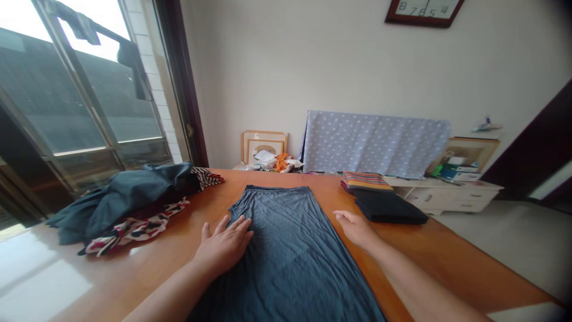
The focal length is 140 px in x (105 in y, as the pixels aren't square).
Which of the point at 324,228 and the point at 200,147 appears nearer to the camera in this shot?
the point at 324,228

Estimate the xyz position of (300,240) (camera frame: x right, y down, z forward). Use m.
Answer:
(0.034, 0.264, 0.377)

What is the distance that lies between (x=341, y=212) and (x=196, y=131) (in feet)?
4.568

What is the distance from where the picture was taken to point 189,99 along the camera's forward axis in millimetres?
1118

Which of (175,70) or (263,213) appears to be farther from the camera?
(175,70)

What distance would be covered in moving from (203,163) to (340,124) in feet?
4.703

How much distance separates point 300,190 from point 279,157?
81.1 centimetres

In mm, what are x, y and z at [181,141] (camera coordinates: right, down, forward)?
(-930, -277, 1255)

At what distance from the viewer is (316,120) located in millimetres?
1210

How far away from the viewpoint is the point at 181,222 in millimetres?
436

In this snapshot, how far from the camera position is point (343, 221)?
0.363 m

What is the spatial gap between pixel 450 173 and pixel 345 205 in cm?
197.8

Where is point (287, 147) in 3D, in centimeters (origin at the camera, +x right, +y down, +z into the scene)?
(-0.2, -26.3, 155.4)

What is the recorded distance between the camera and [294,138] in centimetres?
151.4

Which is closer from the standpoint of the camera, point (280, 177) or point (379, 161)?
point (280, 177)

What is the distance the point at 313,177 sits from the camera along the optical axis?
0.818 meters

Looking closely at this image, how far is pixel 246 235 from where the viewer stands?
0.350 m

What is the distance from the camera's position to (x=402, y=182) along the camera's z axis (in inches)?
60.28

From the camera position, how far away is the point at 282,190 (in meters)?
0.625

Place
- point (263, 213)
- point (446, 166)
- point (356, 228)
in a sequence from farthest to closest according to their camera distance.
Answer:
point (446, 166) → point (263, 213) → point (356, 228)

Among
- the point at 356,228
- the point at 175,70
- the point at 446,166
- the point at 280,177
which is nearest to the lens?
the point at 356,228

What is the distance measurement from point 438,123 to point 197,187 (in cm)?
192.4

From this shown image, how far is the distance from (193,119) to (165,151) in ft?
3.021
